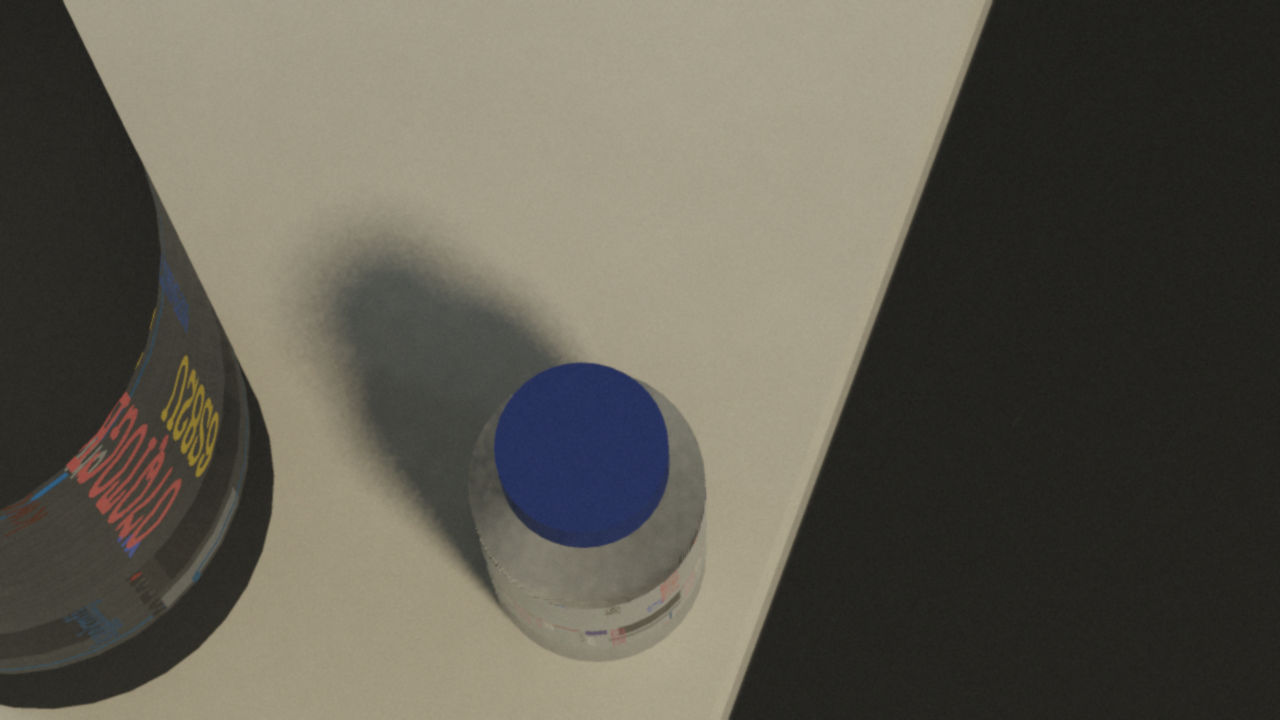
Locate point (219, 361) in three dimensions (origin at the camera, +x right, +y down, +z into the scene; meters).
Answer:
(-0.074, 0.000, 0.650)

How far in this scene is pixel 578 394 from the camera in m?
0.640

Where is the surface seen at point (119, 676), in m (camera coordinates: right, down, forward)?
(-0.099, 0.060, 0.705)

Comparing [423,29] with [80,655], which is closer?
[80,655]

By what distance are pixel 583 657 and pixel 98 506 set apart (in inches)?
5.60

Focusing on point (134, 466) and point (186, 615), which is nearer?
point (134, 466)

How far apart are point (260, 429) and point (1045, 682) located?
2.810 ft

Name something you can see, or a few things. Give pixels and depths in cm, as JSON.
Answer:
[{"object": "bottle", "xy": [591, 512], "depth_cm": 63.5}]

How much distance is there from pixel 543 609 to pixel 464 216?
101mm

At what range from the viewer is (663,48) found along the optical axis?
0.752 metres

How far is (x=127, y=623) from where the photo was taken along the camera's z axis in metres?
0.672

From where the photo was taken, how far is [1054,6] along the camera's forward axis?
5.257 feet

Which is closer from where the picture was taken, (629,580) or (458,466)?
(629,580)

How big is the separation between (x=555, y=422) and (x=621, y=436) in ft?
0.038

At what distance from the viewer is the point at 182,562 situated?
66.7 centimetres

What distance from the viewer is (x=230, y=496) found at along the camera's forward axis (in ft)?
2.225

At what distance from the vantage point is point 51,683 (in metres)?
0.695

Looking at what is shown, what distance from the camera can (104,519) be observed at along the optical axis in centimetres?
60.9
